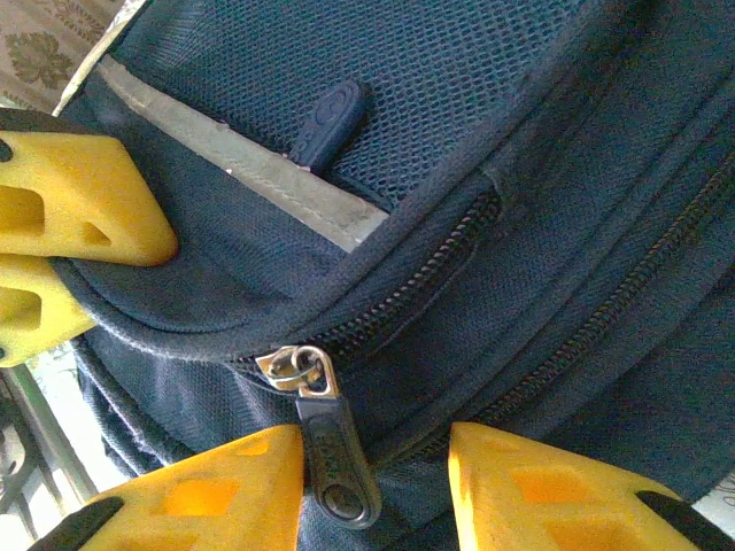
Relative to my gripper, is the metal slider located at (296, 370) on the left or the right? left
